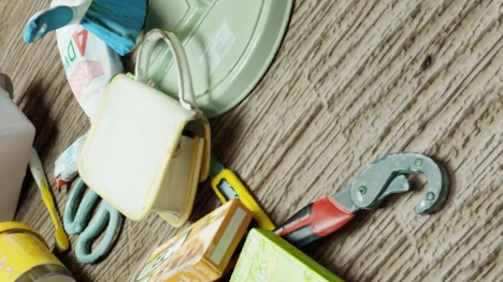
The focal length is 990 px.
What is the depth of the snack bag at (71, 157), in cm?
115.7
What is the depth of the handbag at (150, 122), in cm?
97.9
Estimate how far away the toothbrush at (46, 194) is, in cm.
121.6
